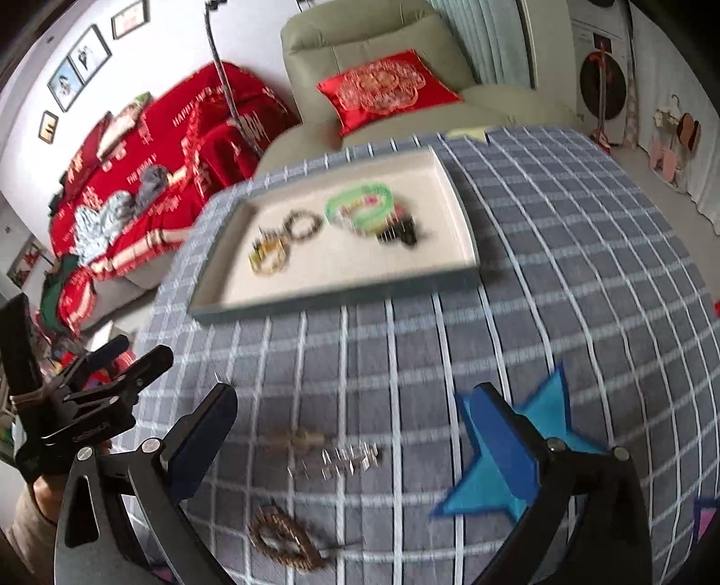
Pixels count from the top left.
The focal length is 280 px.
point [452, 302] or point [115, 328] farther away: point [115, 328]
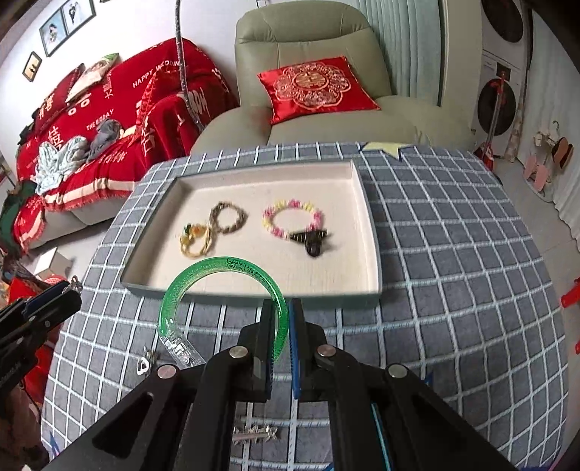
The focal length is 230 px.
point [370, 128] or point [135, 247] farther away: point [370, 128]
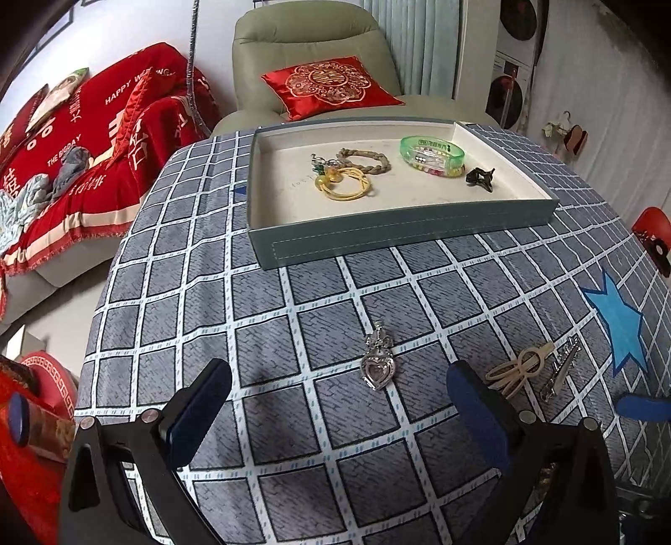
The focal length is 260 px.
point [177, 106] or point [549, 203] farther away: point [177, 106]
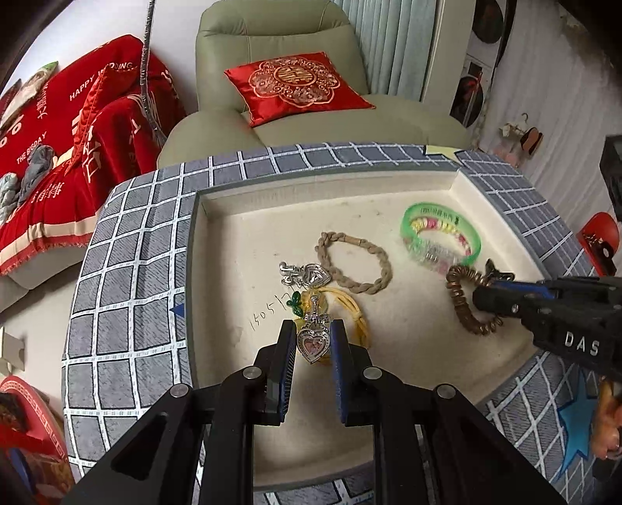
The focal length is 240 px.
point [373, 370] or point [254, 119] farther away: point [254, 119]
